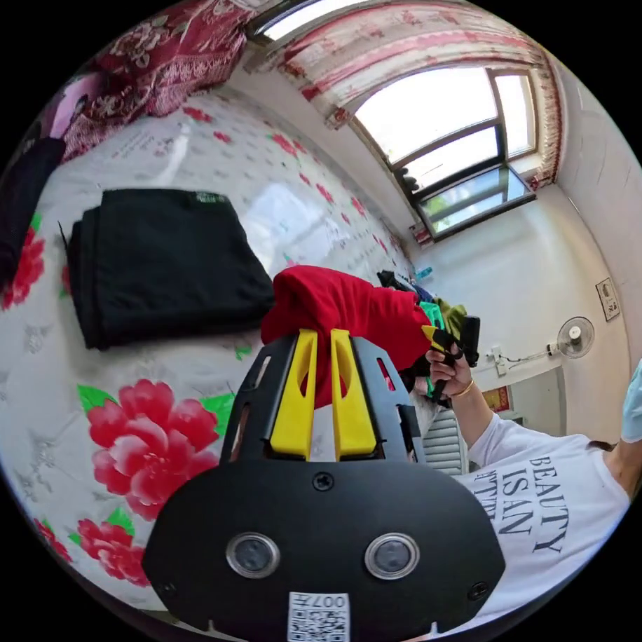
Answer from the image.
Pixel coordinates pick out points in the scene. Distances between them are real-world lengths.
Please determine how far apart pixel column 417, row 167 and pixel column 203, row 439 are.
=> Roughly 8 ft in a straight line.
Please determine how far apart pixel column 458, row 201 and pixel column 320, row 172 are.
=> Roughly 6 ft in a straight line.
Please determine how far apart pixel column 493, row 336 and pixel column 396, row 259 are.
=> Roughly 4 ft in a straight line.
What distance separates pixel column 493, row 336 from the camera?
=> That's 5 ft.
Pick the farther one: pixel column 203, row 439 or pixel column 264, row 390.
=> Pixel column 203, row 439, by depth.
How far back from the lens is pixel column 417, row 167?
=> Its depth is about 5 ft.
